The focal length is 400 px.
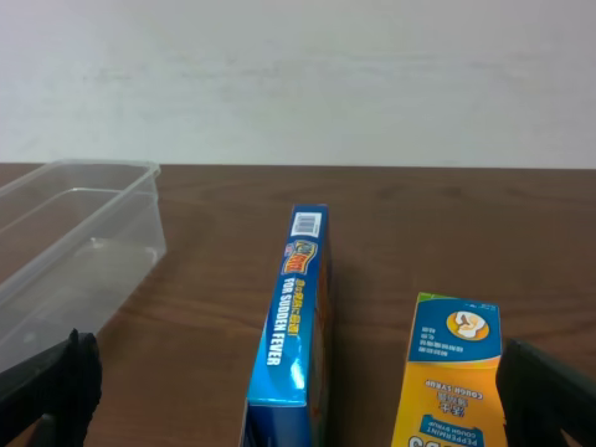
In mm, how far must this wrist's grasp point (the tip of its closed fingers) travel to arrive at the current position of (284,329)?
103

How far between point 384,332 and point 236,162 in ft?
1.306

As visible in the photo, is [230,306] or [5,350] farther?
[230,306]

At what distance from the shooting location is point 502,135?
55.0 centimetres

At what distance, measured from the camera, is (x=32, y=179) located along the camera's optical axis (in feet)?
1.292

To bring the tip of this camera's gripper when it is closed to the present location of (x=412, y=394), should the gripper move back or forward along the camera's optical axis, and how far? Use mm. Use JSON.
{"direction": "forward", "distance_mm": 135}

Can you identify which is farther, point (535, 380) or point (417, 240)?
point (417, 240)

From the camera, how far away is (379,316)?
1.120 ft

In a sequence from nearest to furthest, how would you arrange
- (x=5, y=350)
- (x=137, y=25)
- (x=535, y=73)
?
(x=5, y=350), (x=535, y=73), (x=137, y=25)

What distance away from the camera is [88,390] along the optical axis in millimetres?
91

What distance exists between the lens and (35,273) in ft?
0.865

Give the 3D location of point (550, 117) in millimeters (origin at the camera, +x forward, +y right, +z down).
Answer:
(527, 334, -140)

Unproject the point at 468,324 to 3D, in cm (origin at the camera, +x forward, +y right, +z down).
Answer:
(27.3, 11.6, 6.9)

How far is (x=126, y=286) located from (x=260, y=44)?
356 mm

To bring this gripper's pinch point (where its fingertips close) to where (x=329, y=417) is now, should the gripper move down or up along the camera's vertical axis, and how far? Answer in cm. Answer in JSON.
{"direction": "down", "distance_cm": 9.4}

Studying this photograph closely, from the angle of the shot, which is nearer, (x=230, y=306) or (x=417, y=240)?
(x=230, y=306)

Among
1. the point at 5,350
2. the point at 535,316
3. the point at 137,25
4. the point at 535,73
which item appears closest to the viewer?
the point at 5,350

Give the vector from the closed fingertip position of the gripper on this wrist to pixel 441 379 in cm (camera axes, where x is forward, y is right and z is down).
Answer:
(14.3, 8.5, 5.8)

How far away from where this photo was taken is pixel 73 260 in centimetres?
30.0

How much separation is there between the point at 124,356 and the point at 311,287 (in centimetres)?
18.8

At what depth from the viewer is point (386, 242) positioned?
434 mm

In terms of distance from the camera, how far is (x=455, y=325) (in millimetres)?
272

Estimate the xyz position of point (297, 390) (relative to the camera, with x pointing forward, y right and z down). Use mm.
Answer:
(169, 0, 70)

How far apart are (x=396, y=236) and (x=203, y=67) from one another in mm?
358

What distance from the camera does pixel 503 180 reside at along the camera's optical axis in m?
0.541

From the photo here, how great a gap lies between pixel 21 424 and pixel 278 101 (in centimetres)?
54.4

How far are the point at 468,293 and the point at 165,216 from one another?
0.362m
